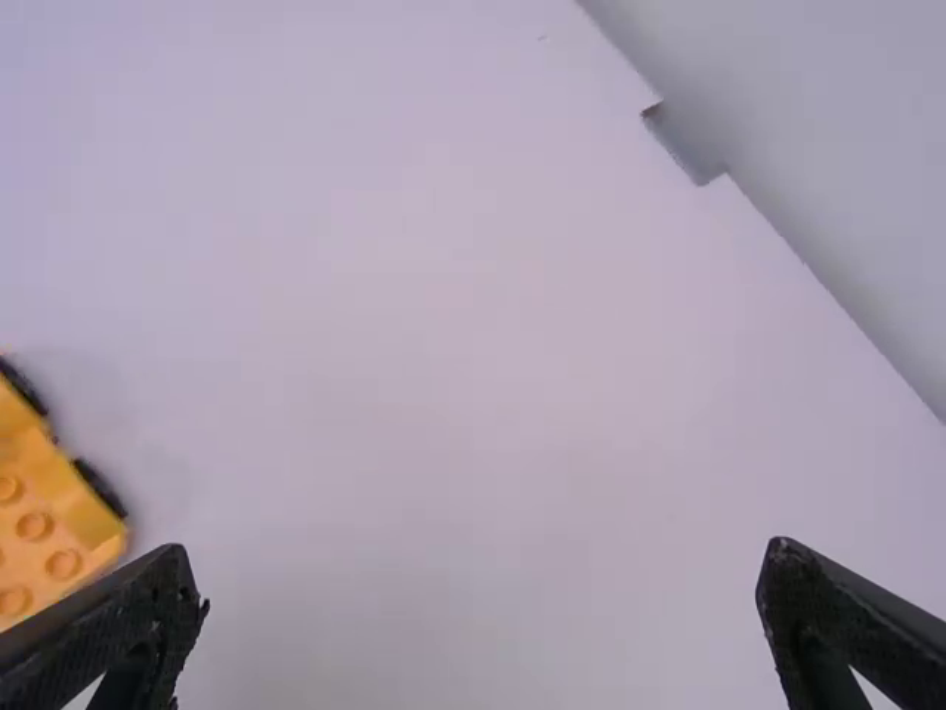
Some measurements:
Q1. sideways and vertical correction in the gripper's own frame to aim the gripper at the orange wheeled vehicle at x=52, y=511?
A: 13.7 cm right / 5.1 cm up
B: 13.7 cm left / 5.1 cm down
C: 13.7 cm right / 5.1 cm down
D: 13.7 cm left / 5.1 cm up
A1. B

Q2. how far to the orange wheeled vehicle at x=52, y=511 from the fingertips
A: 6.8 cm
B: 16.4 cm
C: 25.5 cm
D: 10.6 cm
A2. B

